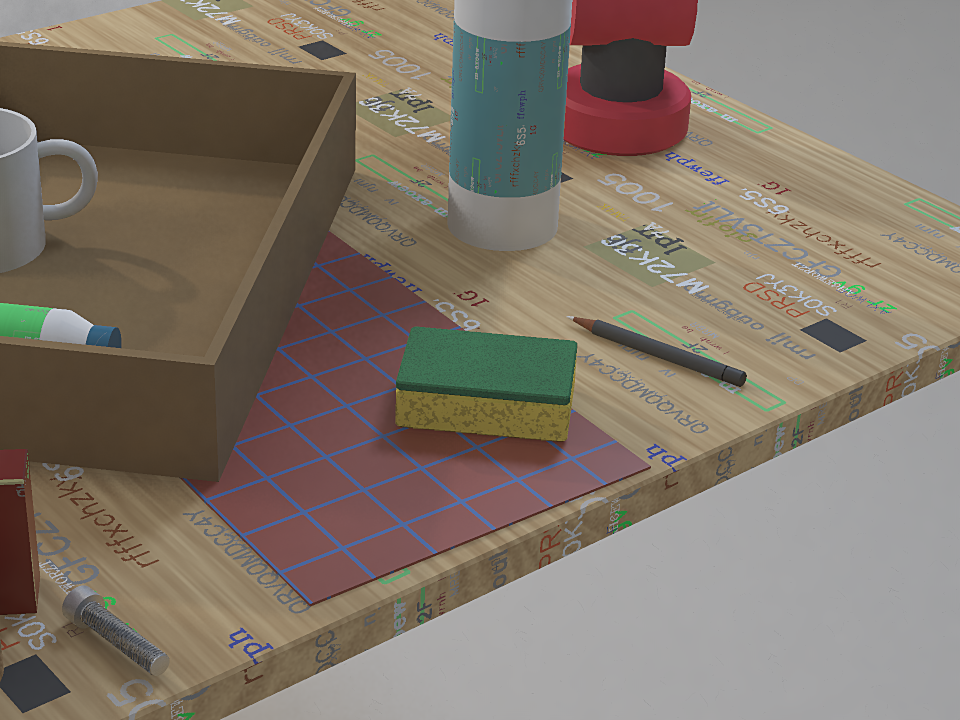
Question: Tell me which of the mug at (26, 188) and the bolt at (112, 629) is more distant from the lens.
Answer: the mug

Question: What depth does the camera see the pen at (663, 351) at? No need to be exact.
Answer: about 1.20 m

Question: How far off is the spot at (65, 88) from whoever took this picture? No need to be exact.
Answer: about 1.41 m

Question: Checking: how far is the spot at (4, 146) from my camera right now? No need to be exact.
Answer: about 1.30 m

